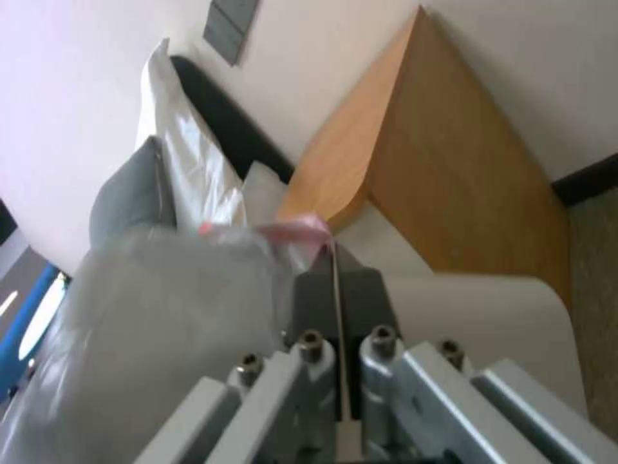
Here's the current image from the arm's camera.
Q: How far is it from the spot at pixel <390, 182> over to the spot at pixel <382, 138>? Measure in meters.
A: About 0.045 meters apart.
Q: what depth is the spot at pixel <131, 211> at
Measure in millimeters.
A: The spot at pixel <131, 211> sits about 758 millimeters away.
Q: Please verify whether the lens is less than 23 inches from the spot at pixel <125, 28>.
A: Nope
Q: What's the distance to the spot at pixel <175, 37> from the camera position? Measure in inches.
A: 31.0 inches from the camera.
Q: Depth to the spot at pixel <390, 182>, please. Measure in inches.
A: It's roughly 15.3 inches from the lens.
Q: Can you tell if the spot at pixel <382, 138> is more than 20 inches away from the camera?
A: Nope
